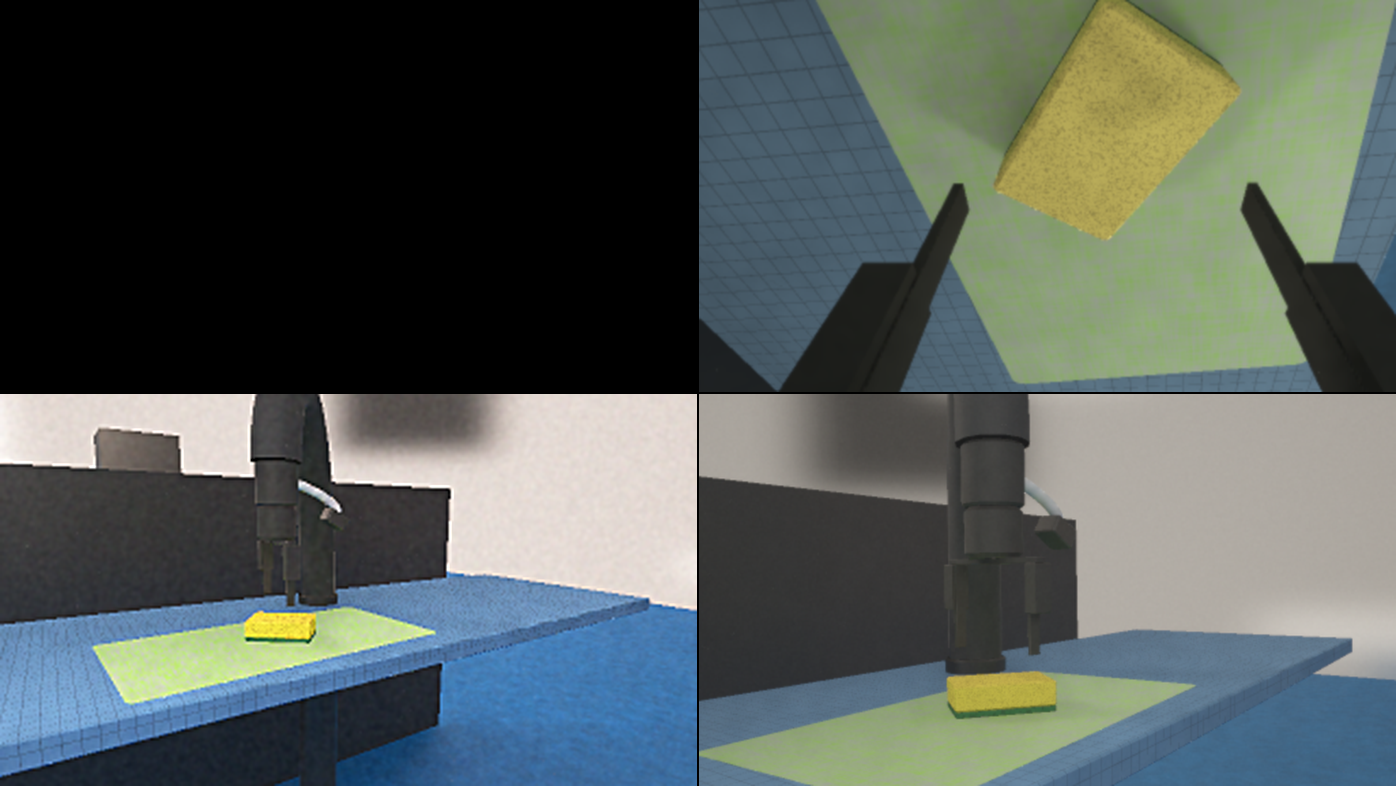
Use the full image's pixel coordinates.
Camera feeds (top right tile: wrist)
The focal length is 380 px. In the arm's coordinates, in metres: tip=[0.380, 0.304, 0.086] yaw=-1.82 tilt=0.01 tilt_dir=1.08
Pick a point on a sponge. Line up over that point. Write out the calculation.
Sponge: pixel (1113, 119)
Where the gripper would land: (1104, 155)
Offset right in the image ≈ 0.005 m
Offset up in the image ≈ 0.018 m
Image right, in the arm's axes = (cos(yaw), sin(yaw)) = (cos(-1.82), sin(-1.82)) = (-0.247, -0.969)
Image up, in the arm's axes = (-sin(yaw), cos(yaw)) = (0.969, -0.247)
Move = offset right × image right + offset up × image up = 0.005 × (-0.247, -0.969) + 0.018 × (0.969, -0.247) = (0.016, -0.009) m
Target = tip + move = (0.380, 0.304) + (0.016, -0.009) = (0.396, 0.295) m
Length of the move = √(0.016² + (-0.009)²) = 0.018 m
Lined up before the move (within 0.02 m)? 0.018 < 0.02, so yes
